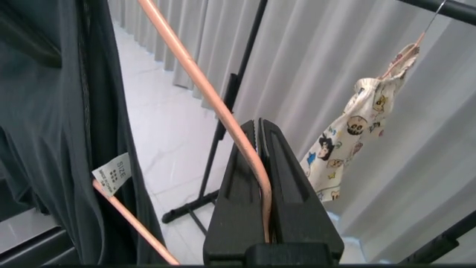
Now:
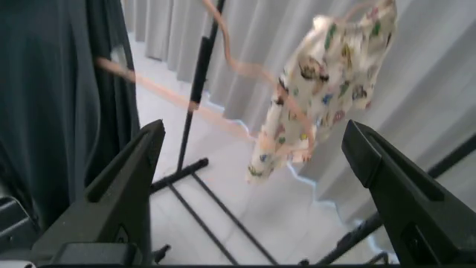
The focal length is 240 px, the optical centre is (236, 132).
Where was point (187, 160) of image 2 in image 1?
[209, 188]
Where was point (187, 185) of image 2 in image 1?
[207, 213]
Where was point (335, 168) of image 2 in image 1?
[358, 204]
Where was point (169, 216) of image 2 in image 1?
[188, 243]
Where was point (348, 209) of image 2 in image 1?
[373, 248]
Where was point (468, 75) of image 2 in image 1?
out of view
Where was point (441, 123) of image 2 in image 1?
[473, 162]
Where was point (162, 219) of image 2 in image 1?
[181, 247]
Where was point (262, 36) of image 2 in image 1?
[285, 71]
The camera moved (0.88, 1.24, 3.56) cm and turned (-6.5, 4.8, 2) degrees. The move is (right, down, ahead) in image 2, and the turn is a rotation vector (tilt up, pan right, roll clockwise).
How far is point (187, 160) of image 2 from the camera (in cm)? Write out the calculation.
Match in image 1: (209, 188)
Lens distortion: small
Without the rotation = (209, 188) rotated by (6.5, -4.8, -2) degrees = (191, 162)
Shift in x = 191 - 187 = 4 px, too small to triangulate
Depth by eye ~ 131.8 cm
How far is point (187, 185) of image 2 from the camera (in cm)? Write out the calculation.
Match in image 1: (207, 213)
Lens distortion: small
Without the rotation = (207, 213) rotated by (6.5, -4.8, -2) degrees = (190, 186)
Shift in x = 190 - 187 = 3 px, too small to triangulate
Depth by eye ~ 120.0 cm
